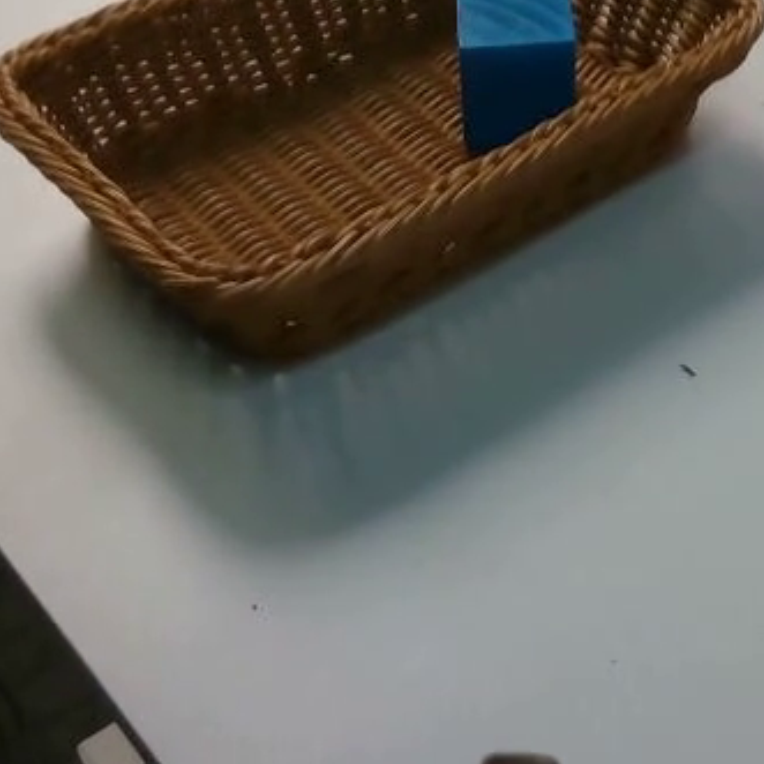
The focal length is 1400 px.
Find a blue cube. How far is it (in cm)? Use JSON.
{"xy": [518, 24], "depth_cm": 59.9}
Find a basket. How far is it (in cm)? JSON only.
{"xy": [245, 121], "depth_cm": 65.2}
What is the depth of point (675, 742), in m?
0.440
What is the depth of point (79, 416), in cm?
53.8
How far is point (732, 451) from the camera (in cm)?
52.2
